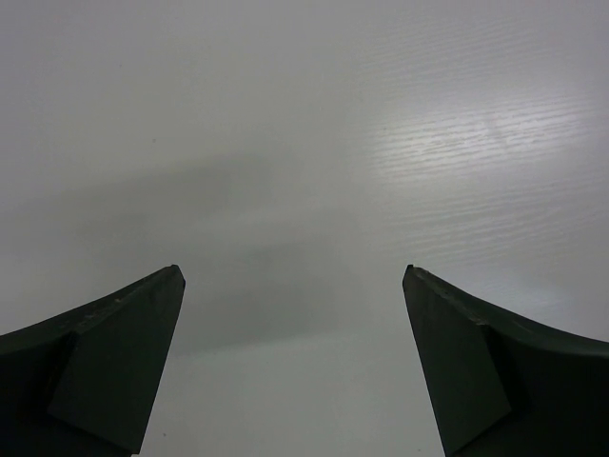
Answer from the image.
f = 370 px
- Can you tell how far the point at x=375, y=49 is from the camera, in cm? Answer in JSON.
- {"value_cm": 24.3}
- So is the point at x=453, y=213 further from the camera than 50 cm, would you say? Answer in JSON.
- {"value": false}
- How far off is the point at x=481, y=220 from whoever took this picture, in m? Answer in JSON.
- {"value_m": 0.256}
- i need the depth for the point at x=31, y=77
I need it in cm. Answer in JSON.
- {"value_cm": 25.6}
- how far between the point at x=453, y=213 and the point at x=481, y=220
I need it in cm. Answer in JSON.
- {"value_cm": 2.0}
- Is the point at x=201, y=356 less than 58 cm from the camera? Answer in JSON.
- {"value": true}
